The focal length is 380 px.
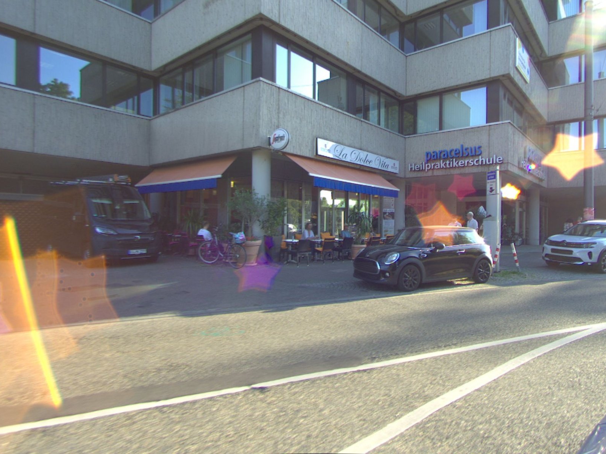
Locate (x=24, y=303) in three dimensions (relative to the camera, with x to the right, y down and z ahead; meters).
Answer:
(-4.98, 1.32, 6.99)

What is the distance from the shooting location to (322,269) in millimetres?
11043

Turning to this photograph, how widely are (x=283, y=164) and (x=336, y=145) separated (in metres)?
2.10

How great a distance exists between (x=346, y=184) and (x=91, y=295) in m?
8.28

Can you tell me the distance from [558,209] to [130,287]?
38.6 metres

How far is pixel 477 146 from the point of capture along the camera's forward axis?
1600 centimetres

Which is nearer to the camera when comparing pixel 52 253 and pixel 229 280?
pixel 229 280

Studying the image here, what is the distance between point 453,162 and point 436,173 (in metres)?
1.21

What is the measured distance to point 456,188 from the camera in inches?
966

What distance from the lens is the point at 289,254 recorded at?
13979 mm

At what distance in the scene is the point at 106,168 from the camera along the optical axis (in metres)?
16.2

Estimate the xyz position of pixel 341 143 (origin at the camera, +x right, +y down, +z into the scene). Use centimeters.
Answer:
(144, -302, 1412)

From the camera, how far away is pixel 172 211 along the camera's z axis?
1757 cm

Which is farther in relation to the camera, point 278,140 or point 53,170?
point 53,170

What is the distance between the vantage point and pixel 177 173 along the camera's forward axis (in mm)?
14055

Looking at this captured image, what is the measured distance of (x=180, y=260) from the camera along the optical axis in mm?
12271

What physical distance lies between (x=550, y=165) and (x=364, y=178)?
14.9 meters

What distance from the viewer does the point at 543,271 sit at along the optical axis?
37.0ft

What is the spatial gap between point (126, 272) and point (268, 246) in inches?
159

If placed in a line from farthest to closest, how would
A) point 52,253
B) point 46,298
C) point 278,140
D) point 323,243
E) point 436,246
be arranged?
point 52,253, point 323,243, point 278,140, point 436,246, point 46,298

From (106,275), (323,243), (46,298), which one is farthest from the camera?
(323,243)

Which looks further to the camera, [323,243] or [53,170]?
[53,170]

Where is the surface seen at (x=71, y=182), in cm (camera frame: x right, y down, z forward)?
(-854, -158, 1427)
